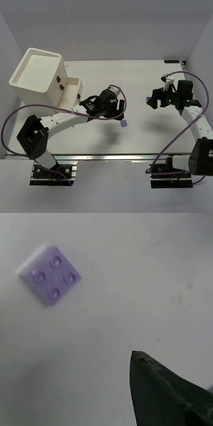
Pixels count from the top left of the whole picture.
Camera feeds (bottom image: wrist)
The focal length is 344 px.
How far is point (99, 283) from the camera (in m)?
0.280
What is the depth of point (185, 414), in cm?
8.2
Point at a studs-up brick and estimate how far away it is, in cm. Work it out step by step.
Pixel: (51, 277)
Endpoints: (30, 255), (65, 292)
Apparent size = √((65 - 30)² + (292 - 255)²) = 51 px
True size ≈ 4.0 cm
Distance from the camera = focal length × true size / apparent size = 344 × 4.0 / 51 = 27.0 cm
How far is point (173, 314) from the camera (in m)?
0.309
